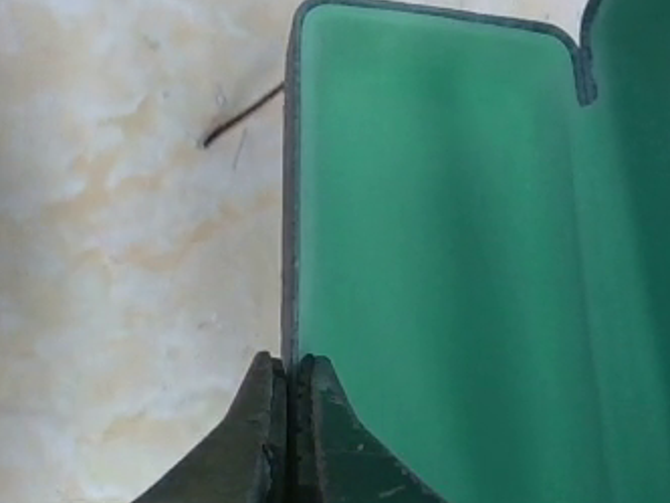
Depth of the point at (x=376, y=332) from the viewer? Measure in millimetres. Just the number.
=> 166
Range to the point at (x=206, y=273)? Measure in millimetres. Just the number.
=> 336
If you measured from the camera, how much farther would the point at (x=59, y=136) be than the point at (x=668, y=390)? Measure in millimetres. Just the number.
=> 165
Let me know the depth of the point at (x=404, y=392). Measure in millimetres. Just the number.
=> 164
